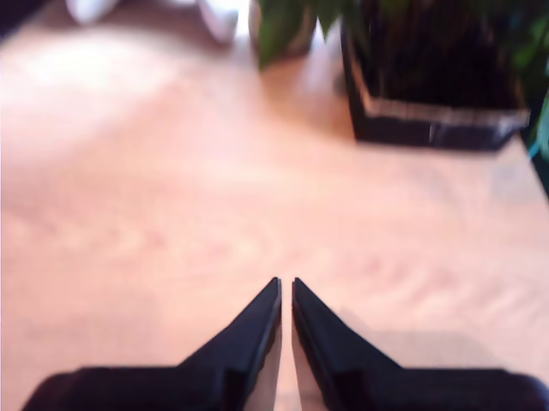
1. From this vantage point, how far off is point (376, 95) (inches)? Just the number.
12
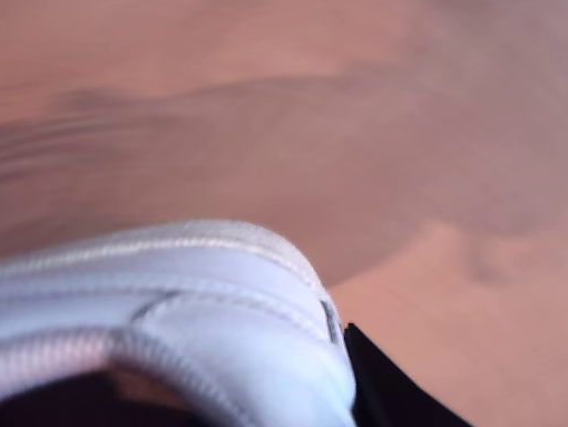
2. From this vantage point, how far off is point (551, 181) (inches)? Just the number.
8
